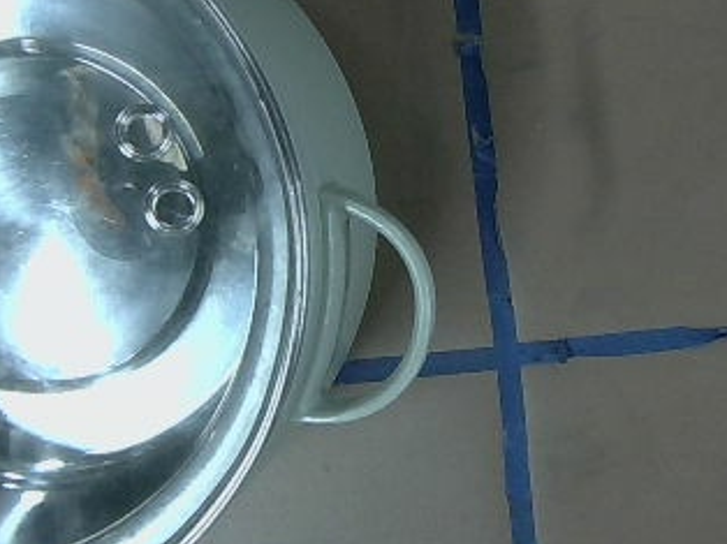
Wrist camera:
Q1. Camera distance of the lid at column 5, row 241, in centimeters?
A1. 42.8 cm.

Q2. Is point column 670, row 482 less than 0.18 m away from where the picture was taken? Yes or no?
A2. No.

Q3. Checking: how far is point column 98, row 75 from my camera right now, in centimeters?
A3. 41.0 cm.

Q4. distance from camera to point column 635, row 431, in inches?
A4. 17.5 in.

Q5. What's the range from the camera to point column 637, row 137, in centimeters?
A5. 42.2 cm.

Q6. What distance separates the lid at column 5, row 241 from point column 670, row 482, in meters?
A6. 0.281 m.

